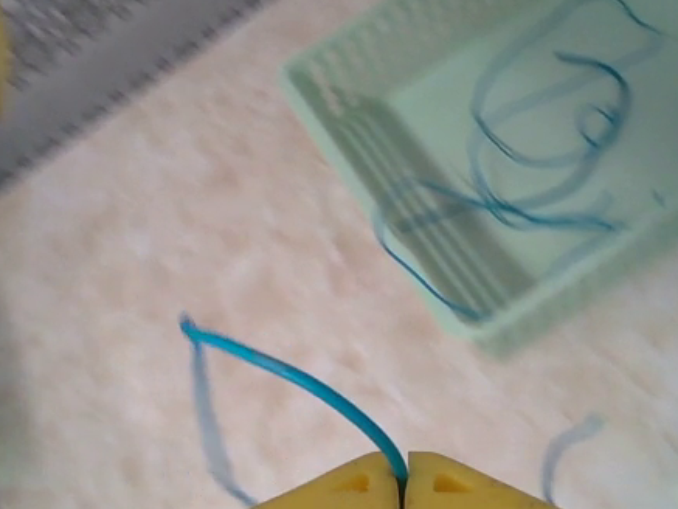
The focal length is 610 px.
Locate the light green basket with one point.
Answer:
[371,140]

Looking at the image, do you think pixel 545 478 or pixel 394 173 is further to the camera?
pixel 394 173

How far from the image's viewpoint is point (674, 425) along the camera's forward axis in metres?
0.32

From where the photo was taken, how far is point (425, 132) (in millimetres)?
472

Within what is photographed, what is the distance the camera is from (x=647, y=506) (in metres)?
0.31

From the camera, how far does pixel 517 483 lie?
13.41 inches

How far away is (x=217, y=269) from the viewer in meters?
0.48

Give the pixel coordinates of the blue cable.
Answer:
(294, 379)

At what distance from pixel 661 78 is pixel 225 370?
378 mm

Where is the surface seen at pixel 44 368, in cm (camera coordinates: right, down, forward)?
(-22.7, 8.8, 49.5)

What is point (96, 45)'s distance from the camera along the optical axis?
626mm

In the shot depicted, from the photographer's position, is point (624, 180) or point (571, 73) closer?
point (624, 180)

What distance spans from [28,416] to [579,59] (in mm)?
498

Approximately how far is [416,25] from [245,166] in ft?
0.59

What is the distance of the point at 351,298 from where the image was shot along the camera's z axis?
16.98 inches

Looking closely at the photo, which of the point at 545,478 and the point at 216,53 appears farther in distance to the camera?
the point at 216,53

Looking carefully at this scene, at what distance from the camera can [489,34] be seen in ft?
1.62

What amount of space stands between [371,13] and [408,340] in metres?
0.23

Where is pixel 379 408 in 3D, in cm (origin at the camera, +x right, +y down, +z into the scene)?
(2.6, 9.8, 38.9)
